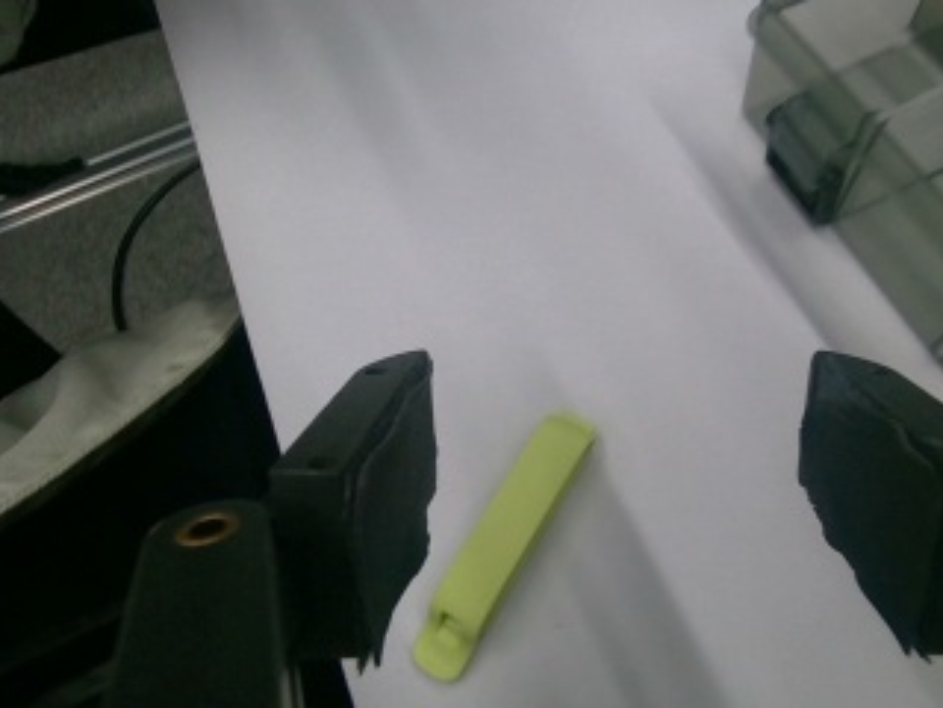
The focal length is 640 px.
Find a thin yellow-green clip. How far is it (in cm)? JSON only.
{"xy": [481, 576], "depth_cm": 14.3}
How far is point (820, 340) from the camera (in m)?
0.170
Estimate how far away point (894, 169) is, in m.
0.143
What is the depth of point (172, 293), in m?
0.999
